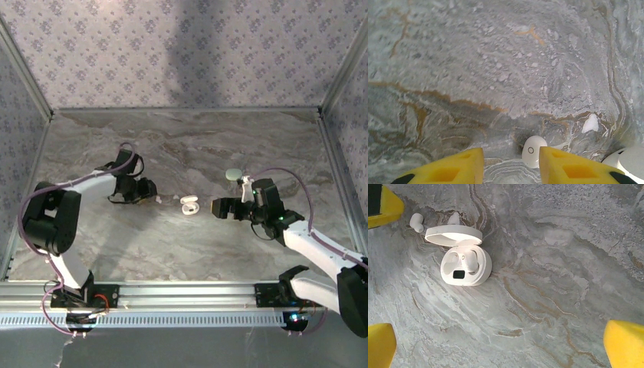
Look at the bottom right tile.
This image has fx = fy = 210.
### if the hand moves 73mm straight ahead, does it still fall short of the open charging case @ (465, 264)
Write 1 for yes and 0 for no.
1

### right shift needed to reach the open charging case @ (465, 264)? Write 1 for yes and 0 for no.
0

